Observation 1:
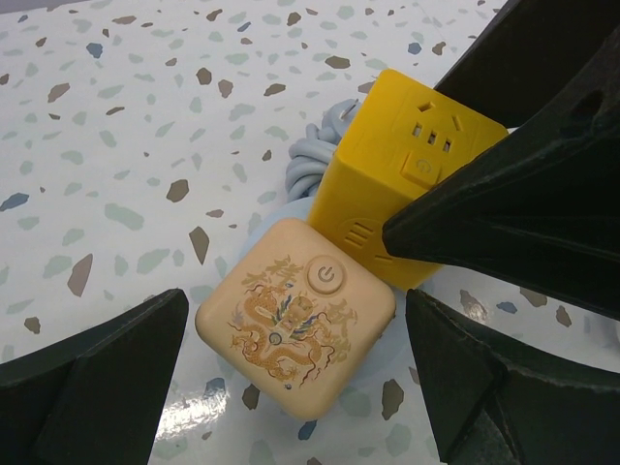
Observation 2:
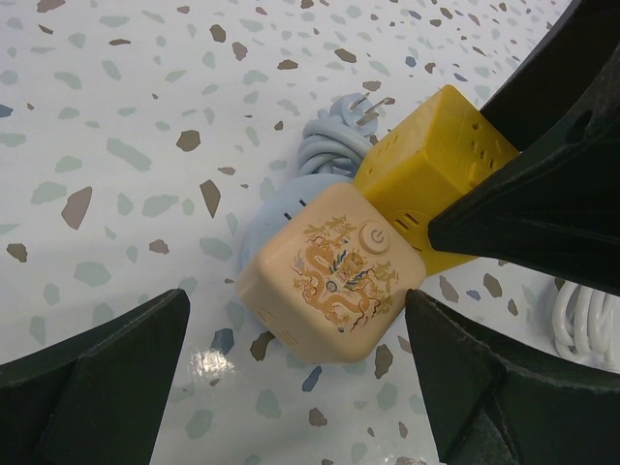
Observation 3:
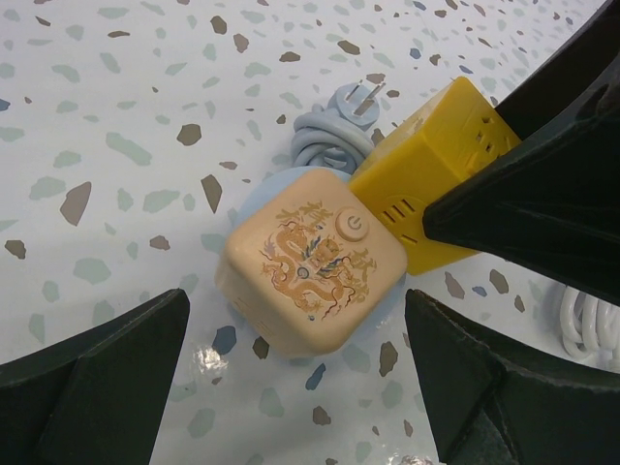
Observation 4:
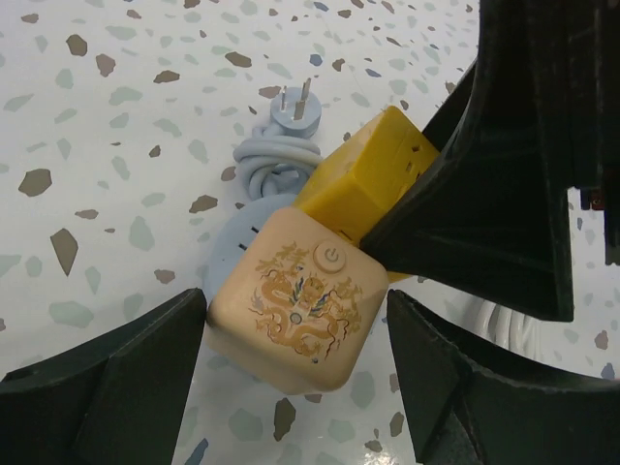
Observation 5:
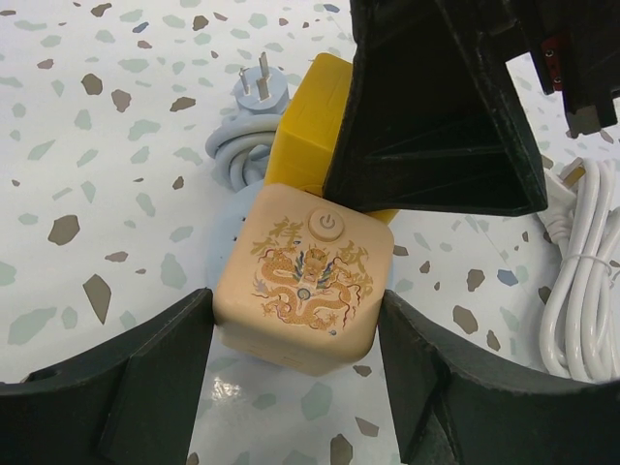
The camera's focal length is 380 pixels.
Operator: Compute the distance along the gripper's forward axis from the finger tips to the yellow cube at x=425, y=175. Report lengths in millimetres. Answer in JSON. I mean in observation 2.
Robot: {"answer_mm": 34}
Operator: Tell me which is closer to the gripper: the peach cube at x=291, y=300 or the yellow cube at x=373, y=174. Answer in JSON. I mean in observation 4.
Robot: {"answer": "peach cube"}
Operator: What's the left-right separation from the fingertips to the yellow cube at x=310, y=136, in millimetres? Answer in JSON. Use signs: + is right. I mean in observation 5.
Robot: {"right_mm": 6}
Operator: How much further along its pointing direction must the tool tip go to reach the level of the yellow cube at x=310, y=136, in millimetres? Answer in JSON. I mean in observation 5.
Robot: {"answer_mm": 41}
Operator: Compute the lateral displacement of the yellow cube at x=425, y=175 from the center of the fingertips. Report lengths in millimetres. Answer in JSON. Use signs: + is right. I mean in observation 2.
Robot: {"right_mm": 51}
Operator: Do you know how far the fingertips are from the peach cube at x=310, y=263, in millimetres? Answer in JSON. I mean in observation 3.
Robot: {"answer_mm": 20}
